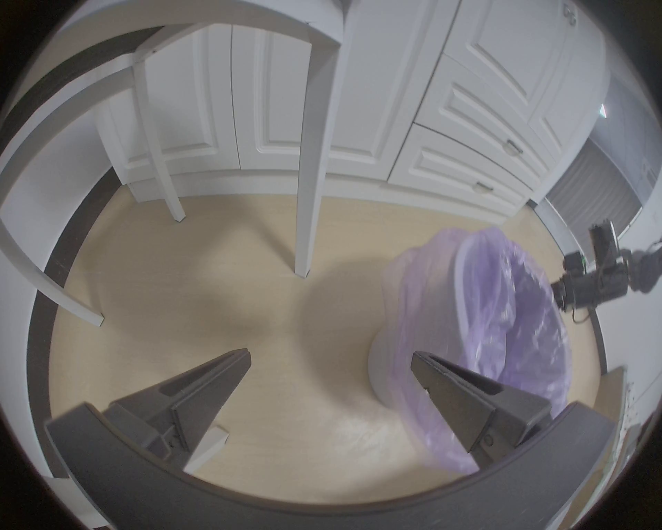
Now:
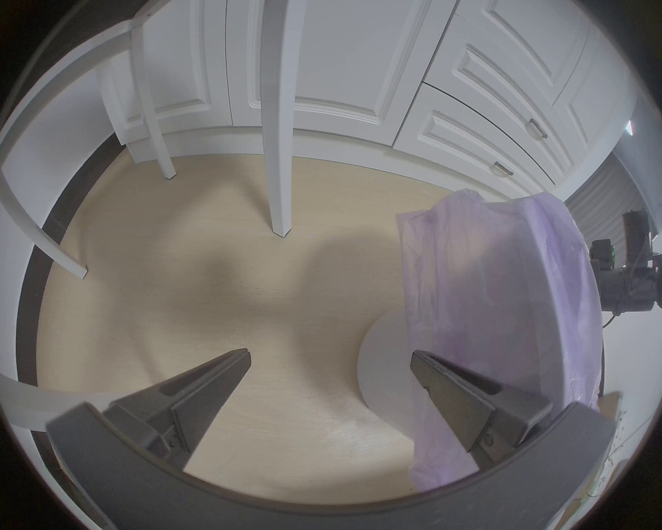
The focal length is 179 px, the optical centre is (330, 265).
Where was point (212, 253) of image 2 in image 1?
[240, 297]
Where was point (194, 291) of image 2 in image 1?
[229, 334]
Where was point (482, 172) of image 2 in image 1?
[466, 192]
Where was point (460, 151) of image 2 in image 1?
[446, 178]
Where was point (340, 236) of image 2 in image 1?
[352, 270]
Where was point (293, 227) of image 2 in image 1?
[312, 266]
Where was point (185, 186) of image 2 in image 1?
[198, 229]
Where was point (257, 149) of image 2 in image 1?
[264, 190]
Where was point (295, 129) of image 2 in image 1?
[299, 171]
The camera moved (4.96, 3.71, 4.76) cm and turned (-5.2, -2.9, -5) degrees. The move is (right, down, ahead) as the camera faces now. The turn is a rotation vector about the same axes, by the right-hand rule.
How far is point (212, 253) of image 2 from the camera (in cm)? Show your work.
Match in image 1: (240, 297)
Lens distortion: too large to triangulate
Depth by eye ≈ 27.6 cm
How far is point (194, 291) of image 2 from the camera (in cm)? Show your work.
Match in image 1: (229, 334)
Lens distortion: too large to triangulate
Depth by eye ≈ 24.2 cm
